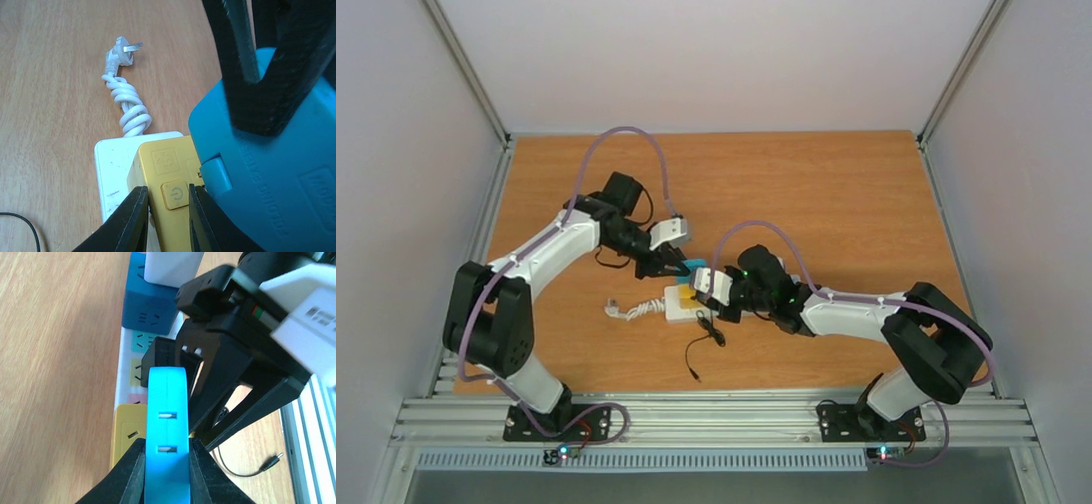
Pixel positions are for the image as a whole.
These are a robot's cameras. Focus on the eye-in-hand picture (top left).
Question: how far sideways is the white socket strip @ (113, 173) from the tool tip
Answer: 4.1 cm to the left.

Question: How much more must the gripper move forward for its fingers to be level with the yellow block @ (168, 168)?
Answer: Approximately 1.2 cm.

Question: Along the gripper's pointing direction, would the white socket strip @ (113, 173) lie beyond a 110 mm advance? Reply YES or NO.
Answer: NO.

